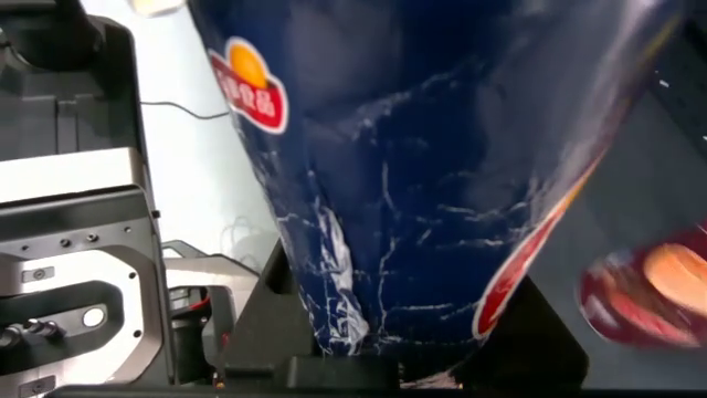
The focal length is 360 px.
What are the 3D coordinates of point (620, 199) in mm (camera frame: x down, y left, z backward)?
(-1, -250, -333)

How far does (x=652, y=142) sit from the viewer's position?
37.1cm

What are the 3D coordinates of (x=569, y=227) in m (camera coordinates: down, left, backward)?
(0.023, -0.189, -0.311)

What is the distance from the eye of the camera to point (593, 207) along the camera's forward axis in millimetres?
325

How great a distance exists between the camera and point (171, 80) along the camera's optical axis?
1.584 ft

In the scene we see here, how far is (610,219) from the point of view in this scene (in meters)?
0.322

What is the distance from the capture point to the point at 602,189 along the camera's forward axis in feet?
1.099

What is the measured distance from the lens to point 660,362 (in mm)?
272

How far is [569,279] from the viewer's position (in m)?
0.291

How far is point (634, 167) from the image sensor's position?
35.3 centimetres

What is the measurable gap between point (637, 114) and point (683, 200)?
10.1 cm

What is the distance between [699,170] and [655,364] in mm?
218

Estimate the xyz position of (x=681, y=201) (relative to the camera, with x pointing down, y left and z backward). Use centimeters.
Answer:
(0.1, -31.6, -34.5)

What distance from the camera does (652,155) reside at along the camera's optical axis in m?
0.363
